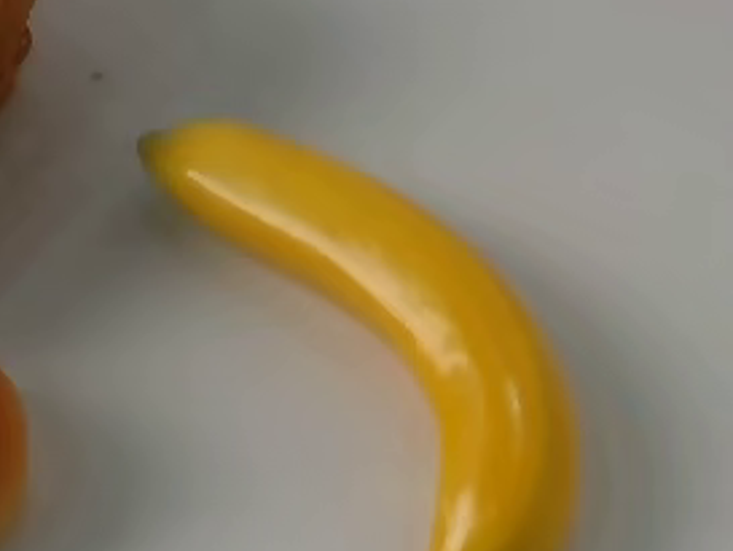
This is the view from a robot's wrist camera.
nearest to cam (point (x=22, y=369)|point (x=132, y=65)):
point (x=22, y=369)
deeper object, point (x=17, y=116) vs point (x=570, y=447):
point (x=17, y=116)
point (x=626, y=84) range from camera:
530 millimeters
